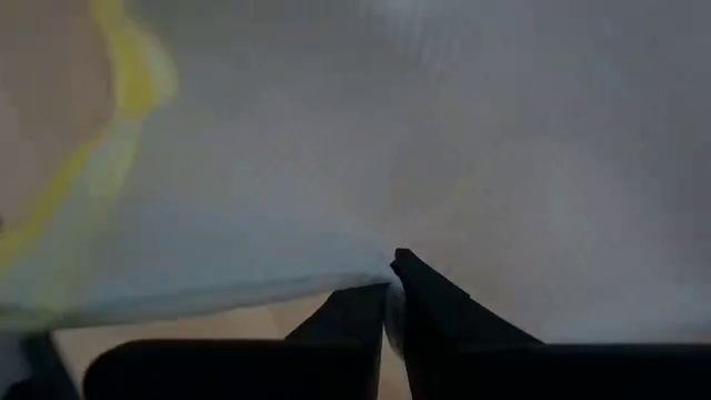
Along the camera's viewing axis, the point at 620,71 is 144 mm out.
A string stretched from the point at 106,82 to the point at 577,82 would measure 197 mm.
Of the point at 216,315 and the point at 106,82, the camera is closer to the point at 106,82.
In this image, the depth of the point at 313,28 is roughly 143 mm.
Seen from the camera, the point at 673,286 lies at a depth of 169 mm.
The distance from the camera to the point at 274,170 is 160 mm.
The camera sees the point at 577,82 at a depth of 146 mm.
